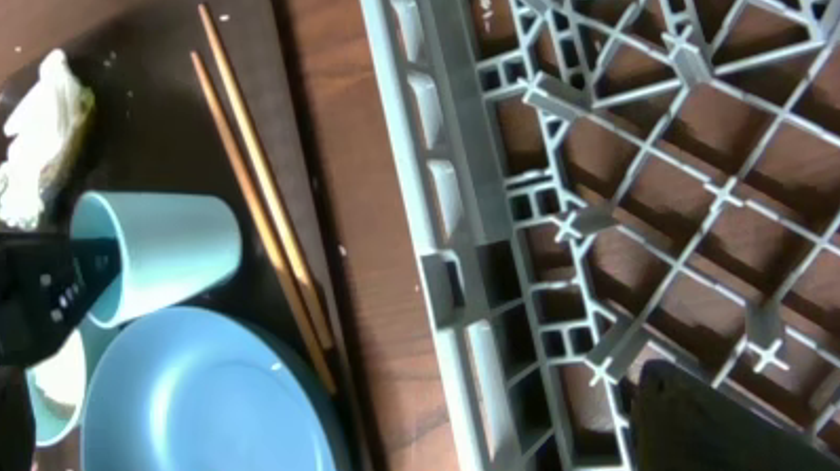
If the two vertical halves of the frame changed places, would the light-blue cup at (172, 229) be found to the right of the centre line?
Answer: yes
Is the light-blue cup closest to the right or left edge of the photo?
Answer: left
